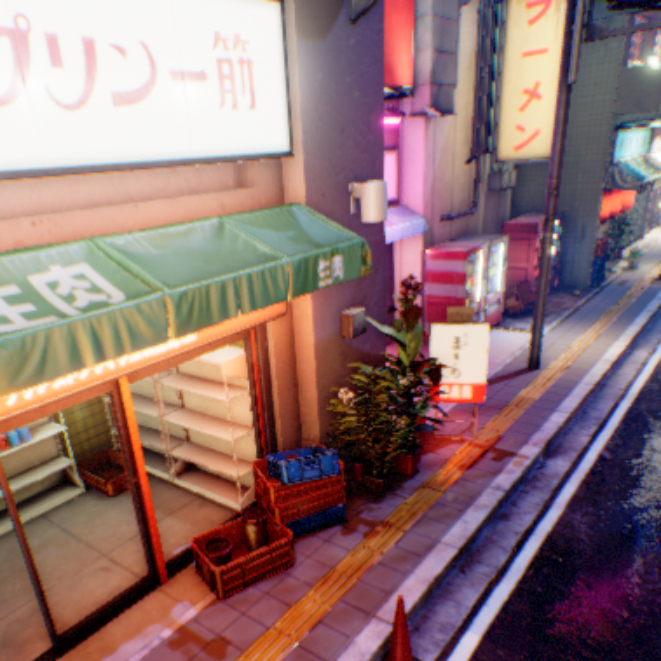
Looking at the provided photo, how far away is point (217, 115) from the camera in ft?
17.0

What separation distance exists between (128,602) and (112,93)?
4583mm

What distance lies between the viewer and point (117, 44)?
4334 mm

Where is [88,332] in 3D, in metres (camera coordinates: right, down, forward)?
(-1.50, 0.02, 3.35)

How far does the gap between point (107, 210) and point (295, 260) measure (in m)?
1.58

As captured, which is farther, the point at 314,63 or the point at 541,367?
the point at 541,367

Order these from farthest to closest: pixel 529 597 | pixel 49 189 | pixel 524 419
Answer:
pixel 524 419 > pixel 529 597 > pixel 49 189

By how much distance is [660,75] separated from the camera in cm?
1544

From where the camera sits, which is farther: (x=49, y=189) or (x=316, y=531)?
(x=316, y=531)

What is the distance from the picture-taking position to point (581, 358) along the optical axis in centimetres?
1161

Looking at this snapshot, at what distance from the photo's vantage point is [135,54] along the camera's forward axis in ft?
14.6

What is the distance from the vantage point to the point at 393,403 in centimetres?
691

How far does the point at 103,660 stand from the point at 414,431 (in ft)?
15.9

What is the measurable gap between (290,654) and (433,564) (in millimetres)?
1877

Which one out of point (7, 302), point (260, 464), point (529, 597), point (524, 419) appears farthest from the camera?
point (524, 419)

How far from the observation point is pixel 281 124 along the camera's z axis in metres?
5.89

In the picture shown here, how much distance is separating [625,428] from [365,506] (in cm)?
475

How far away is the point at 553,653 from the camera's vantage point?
4798 mm

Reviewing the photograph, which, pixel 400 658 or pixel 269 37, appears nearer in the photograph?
pixel 400 658

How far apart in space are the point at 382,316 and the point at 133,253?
4.11 metres

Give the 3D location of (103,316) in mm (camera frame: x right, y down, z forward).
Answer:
(-1433, -75, 3441)

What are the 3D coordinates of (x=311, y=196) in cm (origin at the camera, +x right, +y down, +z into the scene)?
(-24, -136, 621)

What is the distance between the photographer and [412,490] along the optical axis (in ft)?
23.3
